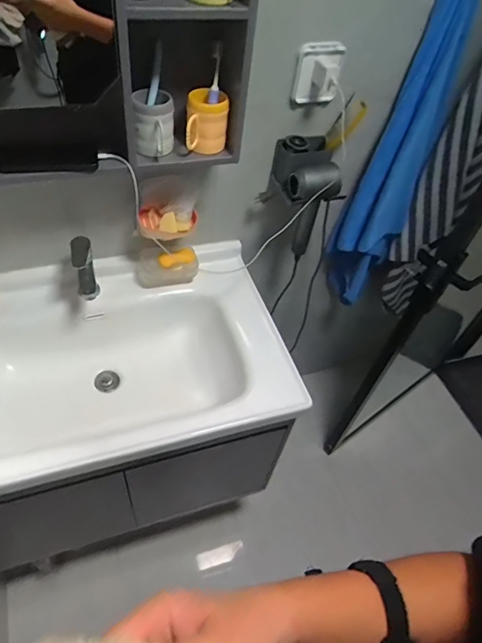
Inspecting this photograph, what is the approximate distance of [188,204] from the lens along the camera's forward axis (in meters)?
0.970

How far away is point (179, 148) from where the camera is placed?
0.818m

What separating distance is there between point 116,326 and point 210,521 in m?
0.815

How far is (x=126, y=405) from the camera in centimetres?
108.7

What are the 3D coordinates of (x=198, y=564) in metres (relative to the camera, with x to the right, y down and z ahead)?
(-0.144, 0.814, 1.472)

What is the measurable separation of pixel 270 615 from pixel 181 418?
0.756 m

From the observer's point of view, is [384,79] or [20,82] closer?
[384,79]

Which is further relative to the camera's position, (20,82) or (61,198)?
(20,82)

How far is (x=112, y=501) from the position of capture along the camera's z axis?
4.685 ft

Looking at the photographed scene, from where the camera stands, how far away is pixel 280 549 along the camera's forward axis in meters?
1.536

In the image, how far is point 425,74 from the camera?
93.4 centimetres

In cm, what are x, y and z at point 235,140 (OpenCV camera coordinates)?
(-1.1, -34.3, 81.9)

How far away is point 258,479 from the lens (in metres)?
1.507

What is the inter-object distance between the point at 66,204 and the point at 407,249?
951 mm

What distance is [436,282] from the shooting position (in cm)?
103.0

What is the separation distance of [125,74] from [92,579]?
140.5 centimetres

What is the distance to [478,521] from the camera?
1682 millimetres

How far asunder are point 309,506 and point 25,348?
3.743 ft

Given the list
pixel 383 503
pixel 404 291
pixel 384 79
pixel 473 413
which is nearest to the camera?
pixel 384 79

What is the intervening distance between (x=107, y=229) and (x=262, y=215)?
0.391 m

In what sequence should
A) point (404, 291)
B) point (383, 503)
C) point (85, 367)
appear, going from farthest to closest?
point (383, 503) > point (404, 291) > point (85, 367)

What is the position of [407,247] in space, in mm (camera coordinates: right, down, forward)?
(485, -218, 1296)

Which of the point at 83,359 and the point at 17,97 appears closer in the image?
the point at 83,359
